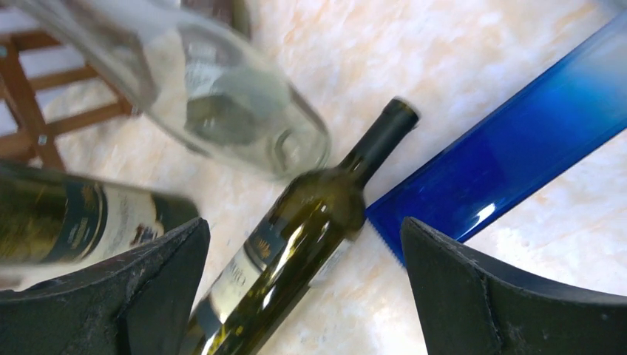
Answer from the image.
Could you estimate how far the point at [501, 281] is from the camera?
3.1 inches
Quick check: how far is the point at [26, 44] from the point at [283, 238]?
13.9 inches
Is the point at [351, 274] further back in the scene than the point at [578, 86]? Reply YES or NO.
YES
